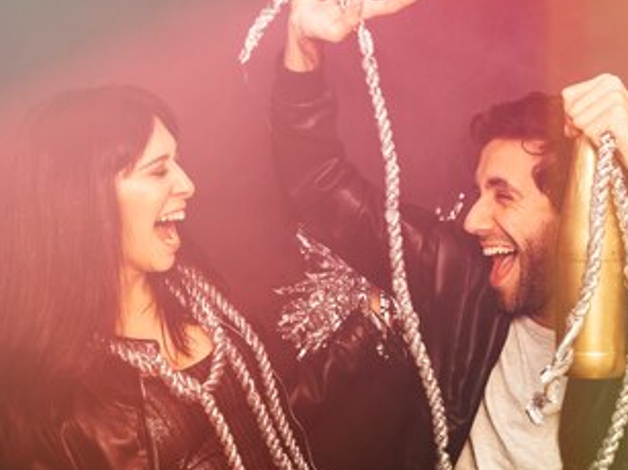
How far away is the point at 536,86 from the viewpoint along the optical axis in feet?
7.52

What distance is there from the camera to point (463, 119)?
7.51ft

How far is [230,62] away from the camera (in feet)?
7.35

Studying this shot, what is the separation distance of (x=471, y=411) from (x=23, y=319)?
3.06 ft

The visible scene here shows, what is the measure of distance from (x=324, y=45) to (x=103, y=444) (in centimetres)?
93

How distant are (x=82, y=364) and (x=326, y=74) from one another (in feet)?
2.56

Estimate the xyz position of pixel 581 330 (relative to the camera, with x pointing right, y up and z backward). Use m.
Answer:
(0.54, -0.19, -2.11)

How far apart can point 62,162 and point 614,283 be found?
1.14 m

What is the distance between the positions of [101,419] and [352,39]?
3.09 feet

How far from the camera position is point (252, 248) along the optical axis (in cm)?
221

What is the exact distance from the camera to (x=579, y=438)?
2141 mm

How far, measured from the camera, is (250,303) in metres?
2.20

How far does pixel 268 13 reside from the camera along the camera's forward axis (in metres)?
2.25

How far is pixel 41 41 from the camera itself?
7.17ft

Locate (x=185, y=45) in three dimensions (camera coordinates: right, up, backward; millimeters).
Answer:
(-270, 397, -2228)

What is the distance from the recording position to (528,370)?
2178 mm

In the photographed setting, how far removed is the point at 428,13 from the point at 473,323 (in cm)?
68

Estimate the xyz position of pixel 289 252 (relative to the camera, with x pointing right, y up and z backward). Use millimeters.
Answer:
(-51, -37, -2216)
